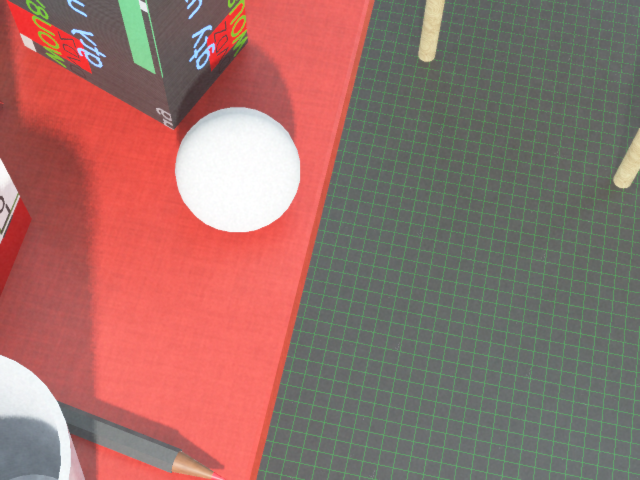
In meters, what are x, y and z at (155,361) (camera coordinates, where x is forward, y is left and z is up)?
(0.444, 0.073, -0.054)

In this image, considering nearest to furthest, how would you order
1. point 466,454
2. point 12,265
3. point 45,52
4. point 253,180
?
point 253,180, point 12,265, point 45,52, point 466,454

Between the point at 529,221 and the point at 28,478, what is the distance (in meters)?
1.203

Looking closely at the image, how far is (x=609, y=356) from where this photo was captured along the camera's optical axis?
1.430m

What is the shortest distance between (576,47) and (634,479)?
0.725 m

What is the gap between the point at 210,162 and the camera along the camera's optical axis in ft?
1.410

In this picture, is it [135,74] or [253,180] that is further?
[135,74]

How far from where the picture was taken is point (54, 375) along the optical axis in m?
0.441

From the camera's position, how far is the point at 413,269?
149.0 centimetres

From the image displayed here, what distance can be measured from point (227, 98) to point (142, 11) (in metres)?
0.095

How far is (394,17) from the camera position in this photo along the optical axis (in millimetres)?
1706

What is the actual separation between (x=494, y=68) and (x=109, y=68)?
1253mm

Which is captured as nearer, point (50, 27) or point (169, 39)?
point (169, 39)

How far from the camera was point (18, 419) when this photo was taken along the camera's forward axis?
14.46 inches

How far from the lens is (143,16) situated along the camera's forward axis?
0.425 m

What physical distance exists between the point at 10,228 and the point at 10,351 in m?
0.055

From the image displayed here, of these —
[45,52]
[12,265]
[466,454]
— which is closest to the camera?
[12,265]

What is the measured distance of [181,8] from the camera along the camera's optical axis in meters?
0.443

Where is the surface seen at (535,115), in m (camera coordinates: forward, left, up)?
(1.617, -0.348, 0.201)

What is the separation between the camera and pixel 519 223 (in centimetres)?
152.6

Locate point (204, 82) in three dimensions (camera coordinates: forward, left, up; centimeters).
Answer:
(50.2, 5.8, 7.9)

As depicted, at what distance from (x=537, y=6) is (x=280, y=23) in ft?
4.212

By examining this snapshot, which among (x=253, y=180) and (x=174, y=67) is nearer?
(x=253, y=180)
